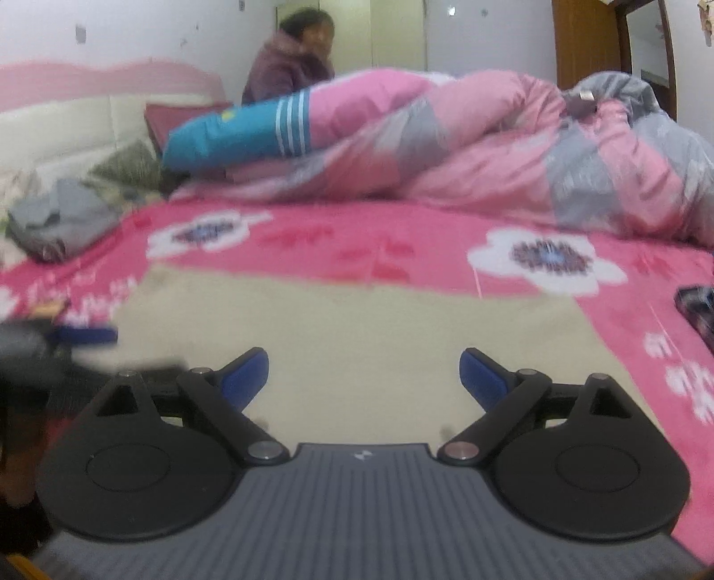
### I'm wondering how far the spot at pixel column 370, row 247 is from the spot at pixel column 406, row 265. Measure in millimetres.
Looks like 77 mm.

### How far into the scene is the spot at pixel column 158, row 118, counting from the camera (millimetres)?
Maybe 1011 mm.

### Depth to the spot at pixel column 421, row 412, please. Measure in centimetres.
18.6 cm from the camera.

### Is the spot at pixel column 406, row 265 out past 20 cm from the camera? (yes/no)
yes

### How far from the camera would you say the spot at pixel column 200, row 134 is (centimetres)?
I'd say 72.9 cm.

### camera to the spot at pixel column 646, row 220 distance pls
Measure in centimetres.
I'd estimate 47.0 cm.

